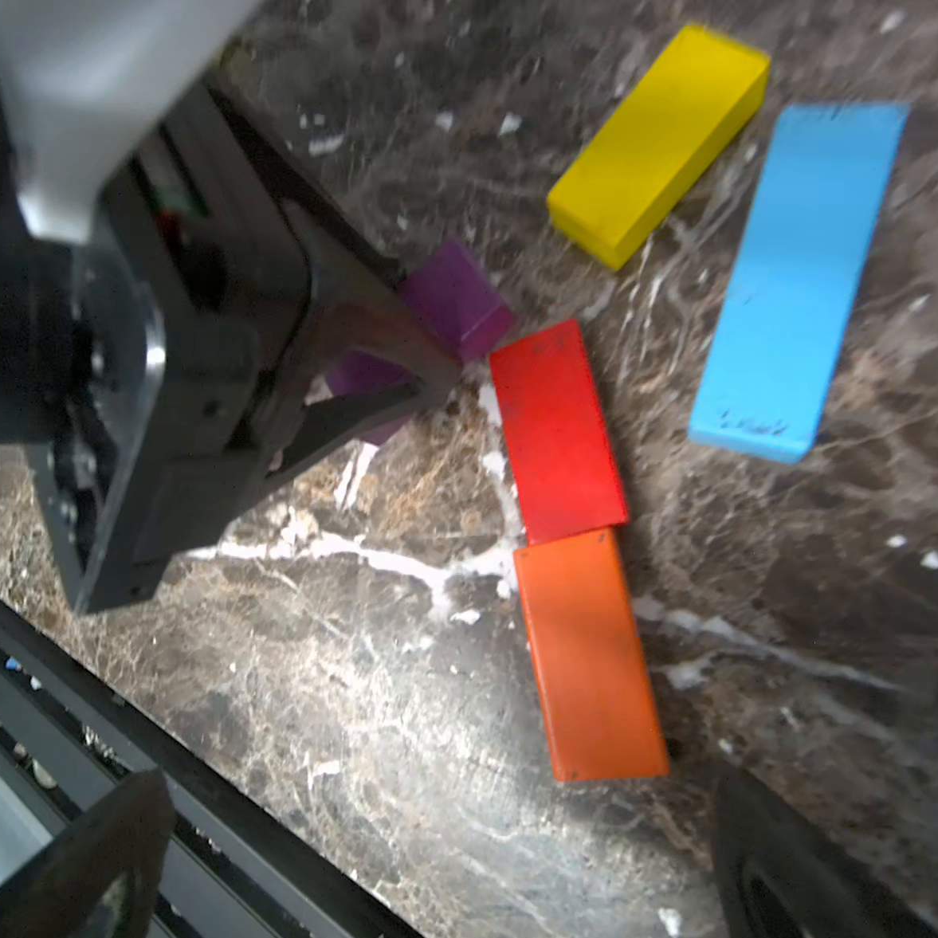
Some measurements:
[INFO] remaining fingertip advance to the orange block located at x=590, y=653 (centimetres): 5.1
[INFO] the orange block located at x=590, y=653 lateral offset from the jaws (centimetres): 4.3 to the right
